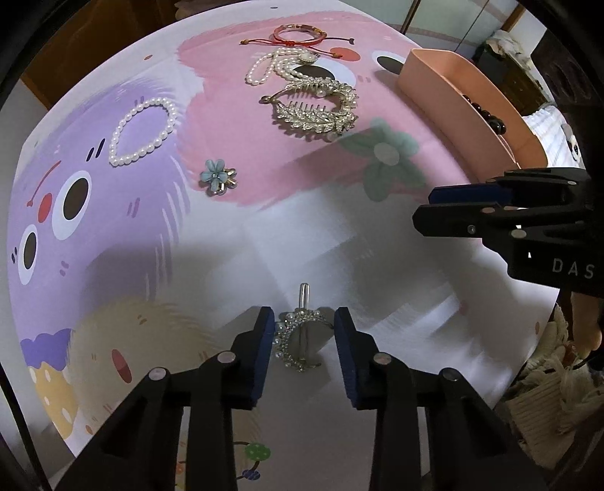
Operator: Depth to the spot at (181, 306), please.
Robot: about 13 cm
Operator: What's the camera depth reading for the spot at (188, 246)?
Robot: about 13 cm
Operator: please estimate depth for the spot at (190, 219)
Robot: about 14 cm
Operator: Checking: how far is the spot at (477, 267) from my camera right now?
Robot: about 15 cm
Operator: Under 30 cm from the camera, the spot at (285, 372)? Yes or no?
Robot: yes
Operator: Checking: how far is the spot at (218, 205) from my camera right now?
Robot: about 14 cm
